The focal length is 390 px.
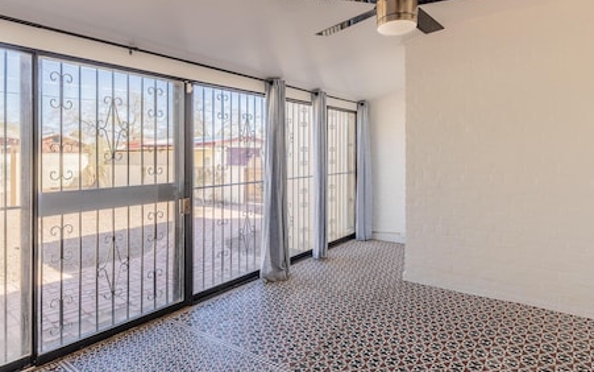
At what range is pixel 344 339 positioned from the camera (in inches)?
123

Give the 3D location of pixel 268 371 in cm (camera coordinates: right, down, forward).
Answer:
(-20, 125, 266)

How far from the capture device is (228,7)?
2.79 m

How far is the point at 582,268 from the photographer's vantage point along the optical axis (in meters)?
3.62

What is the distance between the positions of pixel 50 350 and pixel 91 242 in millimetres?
820

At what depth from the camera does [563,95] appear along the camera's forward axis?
3598 mm

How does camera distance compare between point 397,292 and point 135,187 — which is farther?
point 397,292

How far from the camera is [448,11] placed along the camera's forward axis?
3.64 meters

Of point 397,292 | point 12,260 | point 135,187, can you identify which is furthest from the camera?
point 397,292

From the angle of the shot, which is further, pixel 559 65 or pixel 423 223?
pixel 423 223

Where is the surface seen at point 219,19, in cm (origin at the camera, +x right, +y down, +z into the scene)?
(-61, -129, 294)

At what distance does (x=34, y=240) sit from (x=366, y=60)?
382 centimetres

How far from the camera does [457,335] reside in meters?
3.23

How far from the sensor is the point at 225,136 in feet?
14.3

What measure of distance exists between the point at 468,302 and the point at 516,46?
2.49m

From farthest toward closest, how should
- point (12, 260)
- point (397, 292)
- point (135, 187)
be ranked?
point (397, 292) → point (135, 187) → point (12, 260)

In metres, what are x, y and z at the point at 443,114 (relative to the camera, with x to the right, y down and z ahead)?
(1.54, -0.77, 4.22)

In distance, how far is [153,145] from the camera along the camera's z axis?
3501 mm

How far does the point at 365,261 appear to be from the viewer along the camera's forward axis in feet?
17.7

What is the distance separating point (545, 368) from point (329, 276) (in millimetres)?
2367

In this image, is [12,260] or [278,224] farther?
[278,224]

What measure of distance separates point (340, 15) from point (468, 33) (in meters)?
1.61

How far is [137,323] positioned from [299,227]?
9.66ft
